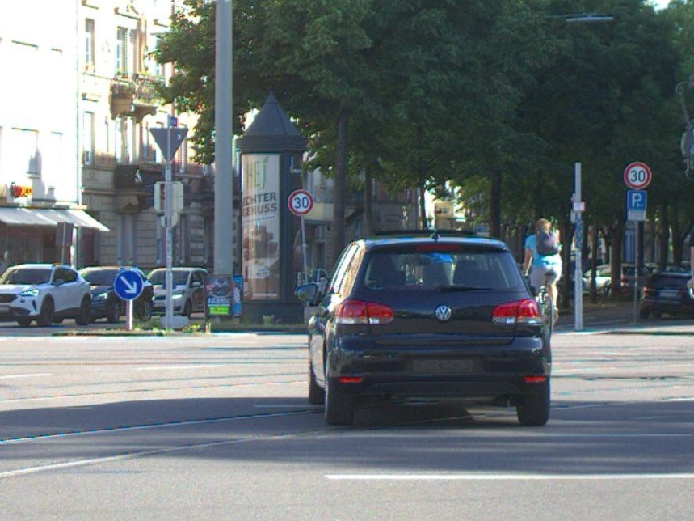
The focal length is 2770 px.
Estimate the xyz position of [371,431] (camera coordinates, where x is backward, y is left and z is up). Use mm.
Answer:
(-20678, -182, -1266)

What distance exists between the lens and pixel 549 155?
79.5m

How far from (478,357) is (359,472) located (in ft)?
10.5

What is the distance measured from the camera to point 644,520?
14.8 meters

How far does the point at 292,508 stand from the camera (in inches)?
597

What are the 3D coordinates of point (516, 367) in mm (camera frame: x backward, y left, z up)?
(-20566, -1254, -790)

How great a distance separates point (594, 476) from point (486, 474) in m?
0.67

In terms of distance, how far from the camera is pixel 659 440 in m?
20.1

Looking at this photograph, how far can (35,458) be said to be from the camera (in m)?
18.1

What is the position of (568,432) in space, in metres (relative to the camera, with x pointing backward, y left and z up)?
(-20.80, -1.66, -1.28)

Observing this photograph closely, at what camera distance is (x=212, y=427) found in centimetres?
2124

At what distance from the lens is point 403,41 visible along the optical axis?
7057 cm

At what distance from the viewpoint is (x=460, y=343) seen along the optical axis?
20552mm

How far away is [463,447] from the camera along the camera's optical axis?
19.3 m

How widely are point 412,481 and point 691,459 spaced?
9.02ft
